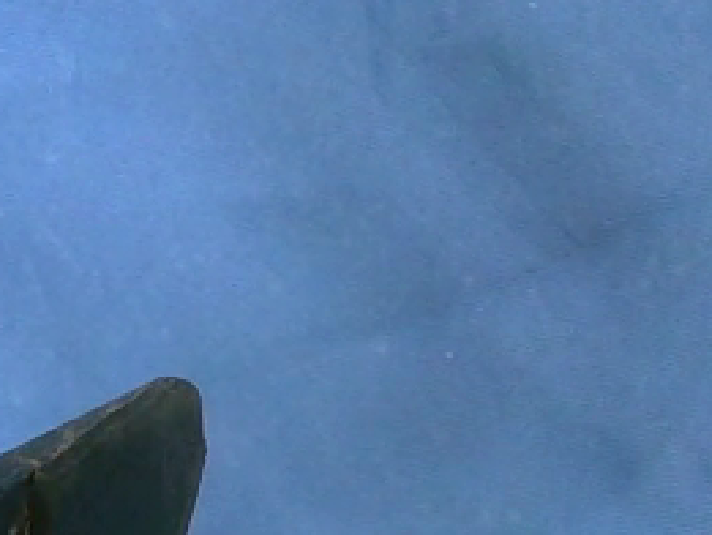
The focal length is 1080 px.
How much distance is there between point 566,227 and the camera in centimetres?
22.9

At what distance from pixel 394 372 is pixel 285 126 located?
0.191 feet

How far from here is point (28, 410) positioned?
254mm

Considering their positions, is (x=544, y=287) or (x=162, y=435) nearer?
(x=162, y=435)

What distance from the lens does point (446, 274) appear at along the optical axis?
23.5 cm

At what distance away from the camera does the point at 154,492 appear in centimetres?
13.6

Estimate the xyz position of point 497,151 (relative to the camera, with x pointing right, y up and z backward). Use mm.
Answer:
(31, 25, -230)

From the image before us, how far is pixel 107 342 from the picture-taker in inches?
9.81

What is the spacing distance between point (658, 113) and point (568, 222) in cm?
3.0

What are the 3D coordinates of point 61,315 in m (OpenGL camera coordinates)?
(-0.063, -0.011, -0.250)

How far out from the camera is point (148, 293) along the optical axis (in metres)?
0.246

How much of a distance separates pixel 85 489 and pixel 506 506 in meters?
0.139

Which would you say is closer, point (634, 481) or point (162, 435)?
point (162, 435)

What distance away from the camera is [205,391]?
247 mm

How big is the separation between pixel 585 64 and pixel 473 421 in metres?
0.082

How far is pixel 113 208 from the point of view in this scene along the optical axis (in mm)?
245

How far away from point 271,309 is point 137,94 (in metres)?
0.054

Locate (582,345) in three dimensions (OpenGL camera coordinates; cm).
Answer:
(5.0, -1.7, -23.1)

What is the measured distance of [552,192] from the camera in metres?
0.229
